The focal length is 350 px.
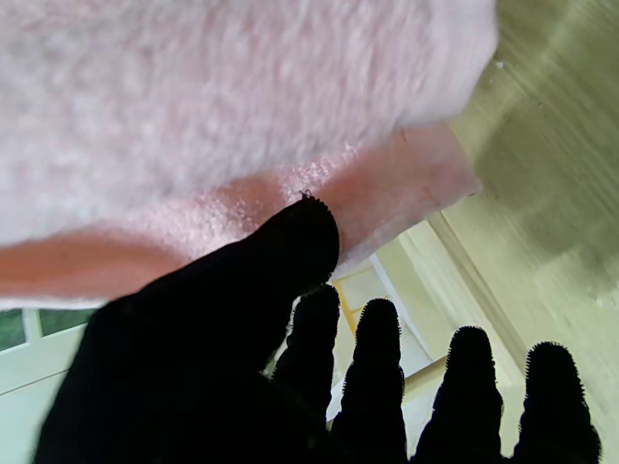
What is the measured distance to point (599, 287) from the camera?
0.519 ft

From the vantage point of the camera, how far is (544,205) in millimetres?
171

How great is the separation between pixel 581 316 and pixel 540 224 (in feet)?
0.17

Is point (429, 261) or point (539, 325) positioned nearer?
point (539, 325)

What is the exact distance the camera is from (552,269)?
0.589 ft

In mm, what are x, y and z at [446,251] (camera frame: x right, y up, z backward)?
(105, -15, -262)

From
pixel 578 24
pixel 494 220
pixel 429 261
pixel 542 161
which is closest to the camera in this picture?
pixel 578 24

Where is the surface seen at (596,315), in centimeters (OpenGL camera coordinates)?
(14.4, -4.2, -16.5)

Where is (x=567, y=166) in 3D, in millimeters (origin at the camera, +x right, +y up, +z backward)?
(119, 30, -154)

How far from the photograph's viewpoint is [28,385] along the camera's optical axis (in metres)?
0.45

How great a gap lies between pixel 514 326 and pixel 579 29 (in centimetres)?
17.2

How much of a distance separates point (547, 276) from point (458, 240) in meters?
0.07

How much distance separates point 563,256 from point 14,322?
1.952 ft

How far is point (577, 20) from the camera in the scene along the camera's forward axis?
0.428 ft

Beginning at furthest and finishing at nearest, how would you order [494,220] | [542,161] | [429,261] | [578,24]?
[429,261] > [494,220] > [542,161] > [578,24]

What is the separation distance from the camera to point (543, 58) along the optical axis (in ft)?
0.48

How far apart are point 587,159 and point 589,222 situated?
29 millimetres

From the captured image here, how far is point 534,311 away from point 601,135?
0.362 feet

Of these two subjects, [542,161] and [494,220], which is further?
[494,220]

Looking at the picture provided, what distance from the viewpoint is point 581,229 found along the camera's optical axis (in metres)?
0.16

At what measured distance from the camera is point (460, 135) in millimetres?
210

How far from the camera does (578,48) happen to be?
0.438 ft

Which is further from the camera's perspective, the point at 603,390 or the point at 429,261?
the point at 429,261
